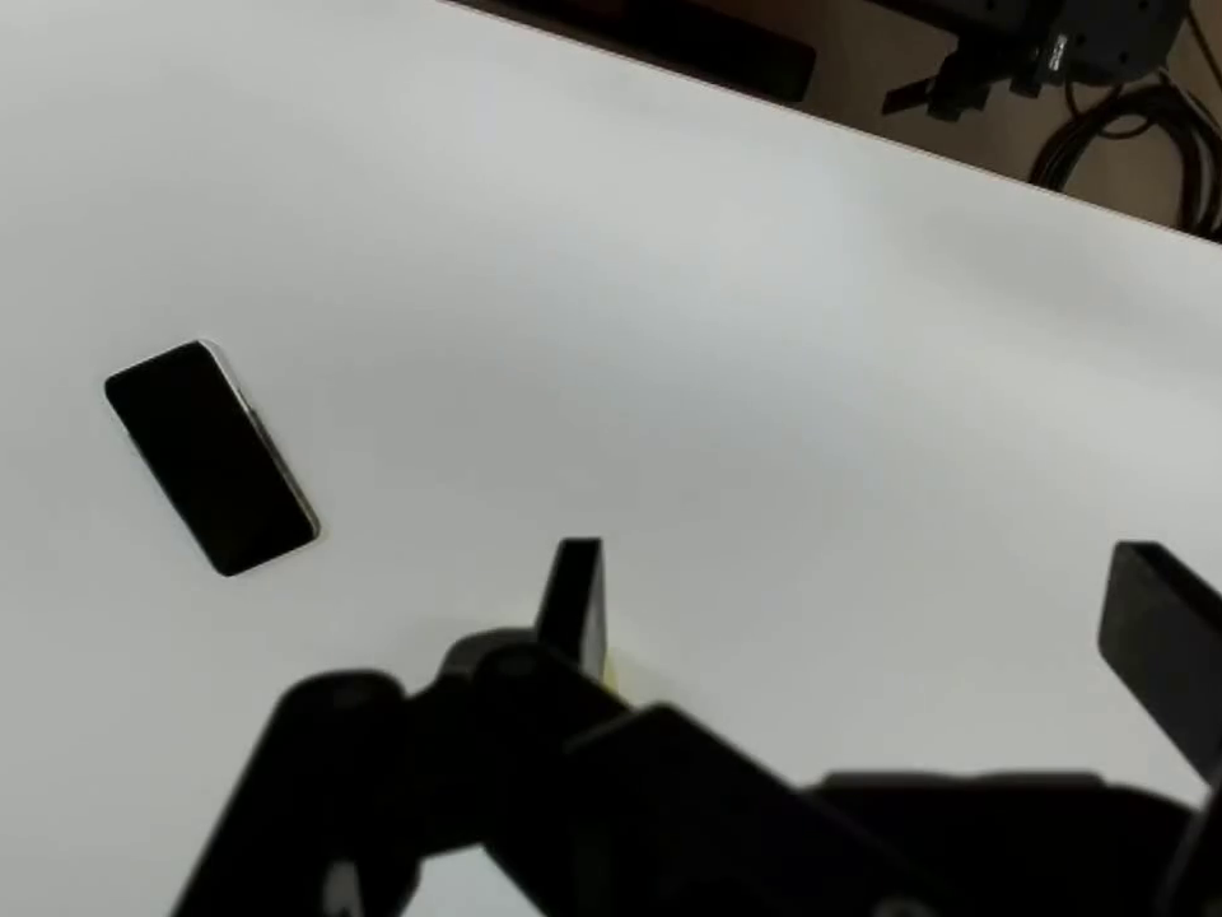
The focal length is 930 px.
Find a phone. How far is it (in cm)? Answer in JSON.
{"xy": [190, 422], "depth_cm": 59.0}
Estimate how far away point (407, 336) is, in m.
0.600
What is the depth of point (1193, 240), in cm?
65.5
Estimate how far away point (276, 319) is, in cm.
58.6
